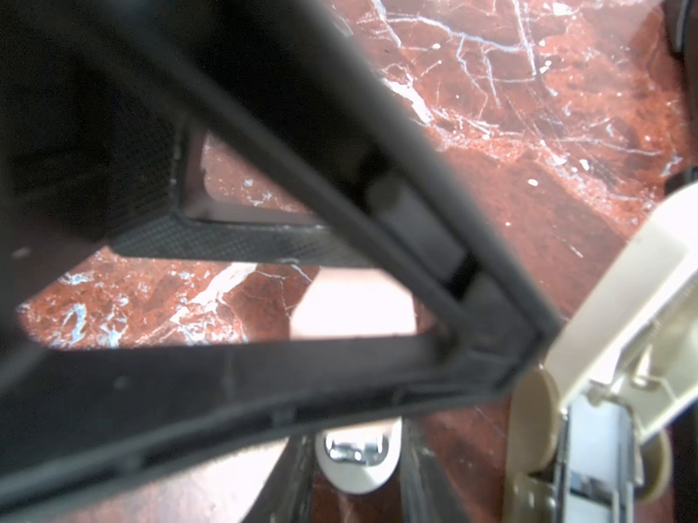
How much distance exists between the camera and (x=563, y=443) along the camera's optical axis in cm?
7.7

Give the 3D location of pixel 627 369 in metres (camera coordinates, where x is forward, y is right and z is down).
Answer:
(0.072, 0.069, 0.025)

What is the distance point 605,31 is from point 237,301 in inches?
9.36

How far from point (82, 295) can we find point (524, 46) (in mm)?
252

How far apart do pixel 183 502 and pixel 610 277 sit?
5.40 inches

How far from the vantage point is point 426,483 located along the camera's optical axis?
65 mm

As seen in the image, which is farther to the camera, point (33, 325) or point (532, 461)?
point (33, 325)

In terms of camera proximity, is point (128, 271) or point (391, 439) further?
point (128, 271)

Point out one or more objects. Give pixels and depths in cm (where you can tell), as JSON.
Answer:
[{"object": "metal anvil", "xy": [355, 457]}, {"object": "small cream stapler", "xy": [625, 317], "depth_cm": 6.0}]

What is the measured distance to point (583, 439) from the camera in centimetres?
7.6

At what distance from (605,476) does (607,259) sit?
76 millimetres

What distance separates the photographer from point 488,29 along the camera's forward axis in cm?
17.3

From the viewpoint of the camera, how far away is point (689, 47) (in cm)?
14.3

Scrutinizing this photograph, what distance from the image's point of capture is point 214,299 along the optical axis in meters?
0.123

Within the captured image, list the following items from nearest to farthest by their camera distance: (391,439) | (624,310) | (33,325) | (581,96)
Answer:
(624,310) → (391,439) → (33,325) → (581,96)

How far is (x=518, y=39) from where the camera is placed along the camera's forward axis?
6.61 inches

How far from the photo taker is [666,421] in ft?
0.228

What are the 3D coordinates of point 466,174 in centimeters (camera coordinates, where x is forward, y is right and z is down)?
(13.6, 5.4, -3.8)
